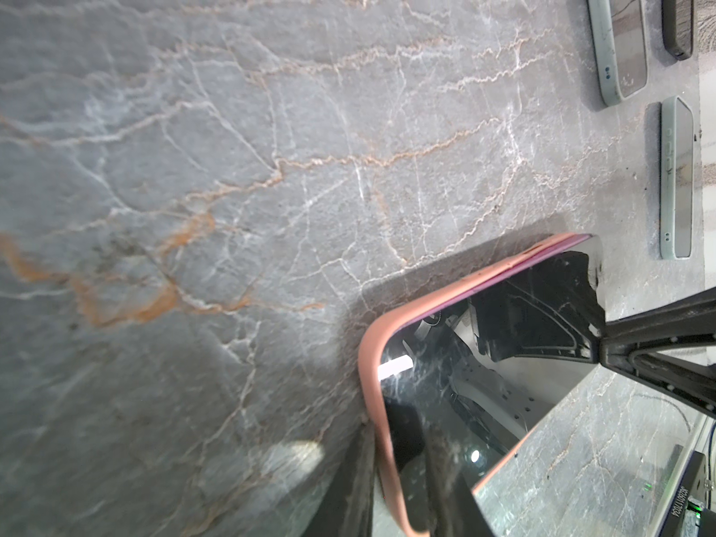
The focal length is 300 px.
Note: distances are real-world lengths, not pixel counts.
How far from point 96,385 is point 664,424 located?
438mm

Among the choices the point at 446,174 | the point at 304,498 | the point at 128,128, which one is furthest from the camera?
the point at 446,174

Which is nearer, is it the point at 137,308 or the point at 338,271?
the point at 137,308

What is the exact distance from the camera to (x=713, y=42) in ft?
1.242

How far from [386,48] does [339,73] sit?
0.023 m

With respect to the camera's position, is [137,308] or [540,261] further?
[540,261]

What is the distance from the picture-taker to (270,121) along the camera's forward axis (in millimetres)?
84

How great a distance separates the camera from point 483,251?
0.420 feet

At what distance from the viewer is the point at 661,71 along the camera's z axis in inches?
10.19

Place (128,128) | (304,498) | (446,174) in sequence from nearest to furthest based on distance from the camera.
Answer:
(128,128)
(304,498)
(446,174)

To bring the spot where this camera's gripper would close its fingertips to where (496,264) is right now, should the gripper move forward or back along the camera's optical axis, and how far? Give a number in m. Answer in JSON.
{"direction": "forward", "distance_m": 0.031}

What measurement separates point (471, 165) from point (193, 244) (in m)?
0.106

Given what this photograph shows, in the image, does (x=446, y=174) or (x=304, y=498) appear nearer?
(x=304, y=498)

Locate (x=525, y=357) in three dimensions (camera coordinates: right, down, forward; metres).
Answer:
(0.072, 0.036, 0.121)

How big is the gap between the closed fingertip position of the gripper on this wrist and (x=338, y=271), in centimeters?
5.2

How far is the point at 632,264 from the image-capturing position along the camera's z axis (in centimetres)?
22.1

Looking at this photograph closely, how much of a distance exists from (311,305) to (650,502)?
382mm

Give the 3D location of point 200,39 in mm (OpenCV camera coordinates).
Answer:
(-37, -51, 76)

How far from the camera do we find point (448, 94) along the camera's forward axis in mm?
116

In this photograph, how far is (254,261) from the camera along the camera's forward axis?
8.3 centimetres

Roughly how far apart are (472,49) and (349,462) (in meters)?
0.150

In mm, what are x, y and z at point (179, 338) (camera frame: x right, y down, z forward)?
(-40, 15, 75)

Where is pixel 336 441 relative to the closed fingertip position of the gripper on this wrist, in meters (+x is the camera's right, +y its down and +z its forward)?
(-0.017, 0.000, 0.001)

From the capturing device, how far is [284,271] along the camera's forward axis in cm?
8.6

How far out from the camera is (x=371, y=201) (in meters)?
0.099

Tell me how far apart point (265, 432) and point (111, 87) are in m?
0.082

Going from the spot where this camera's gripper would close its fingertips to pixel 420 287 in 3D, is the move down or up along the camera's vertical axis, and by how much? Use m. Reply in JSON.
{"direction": "up", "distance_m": 0.043}
